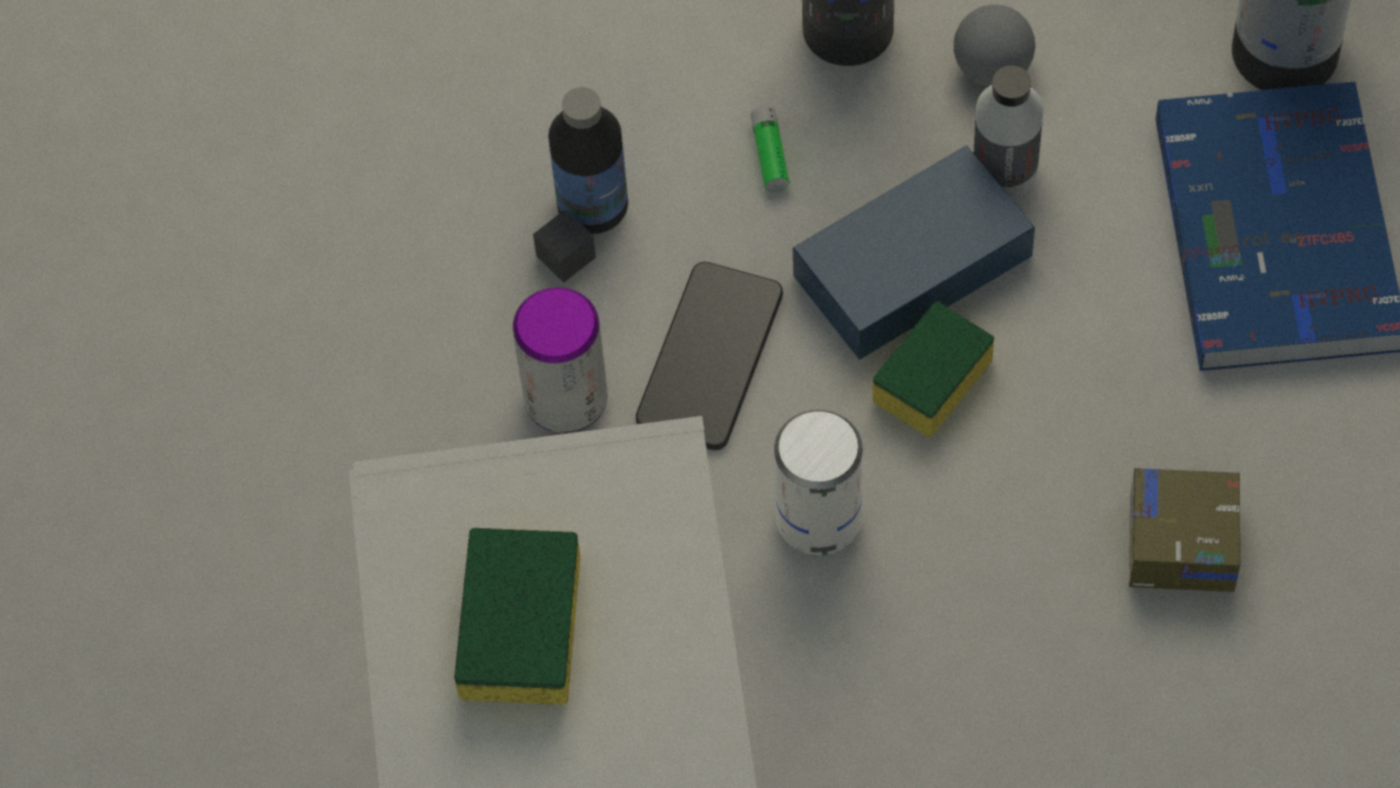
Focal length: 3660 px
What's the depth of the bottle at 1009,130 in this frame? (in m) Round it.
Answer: 2.9
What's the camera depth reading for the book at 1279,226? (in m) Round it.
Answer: 2.9
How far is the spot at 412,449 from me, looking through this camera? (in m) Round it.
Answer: 2.9
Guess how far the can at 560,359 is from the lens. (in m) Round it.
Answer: 2.8
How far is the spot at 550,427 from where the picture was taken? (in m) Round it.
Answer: 2.9
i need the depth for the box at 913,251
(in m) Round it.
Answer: 2.9
